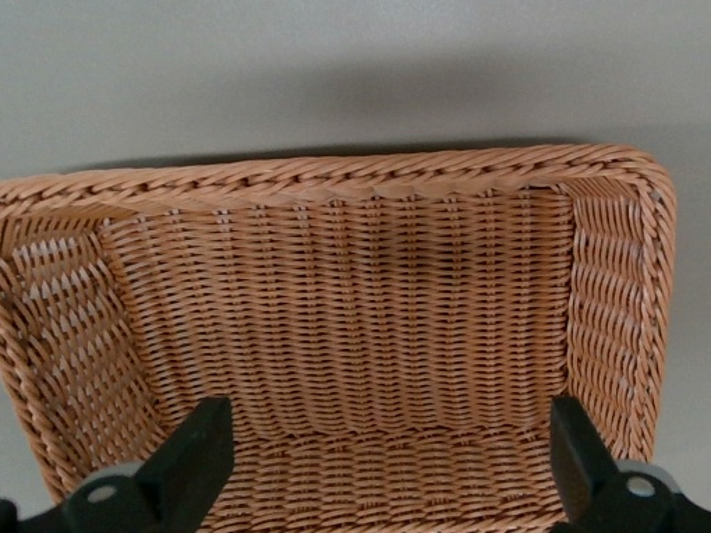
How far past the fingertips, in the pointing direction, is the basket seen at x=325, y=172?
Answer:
It's 87 mm.
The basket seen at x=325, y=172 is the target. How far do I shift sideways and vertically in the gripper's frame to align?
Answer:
You'd move 36 mm left and 69 mm up.
